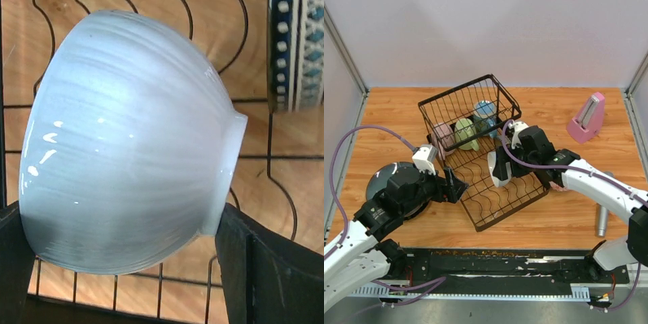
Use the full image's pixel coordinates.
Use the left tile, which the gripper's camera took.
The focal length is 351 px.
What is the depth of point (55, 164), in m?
0.107
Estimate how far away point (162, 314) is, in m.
0.285
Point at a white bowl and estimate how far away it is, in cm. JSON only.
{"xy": [125, 142], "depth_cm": 10.6}
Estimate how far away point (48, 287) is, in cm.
32.0
